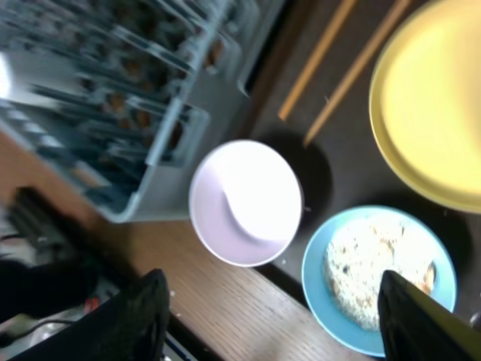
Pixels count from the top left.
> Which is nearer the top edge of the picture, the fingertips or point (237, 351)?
the fingertips
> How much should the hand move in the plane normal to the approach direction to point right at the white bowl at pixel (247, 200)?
2.6 cm to the left and 9.6 cm down
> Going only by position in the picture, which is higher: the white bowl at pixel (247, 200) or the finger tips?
the white bowl at pixel (247, 200)
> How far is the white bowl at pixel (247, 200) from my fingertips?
26.0 cm
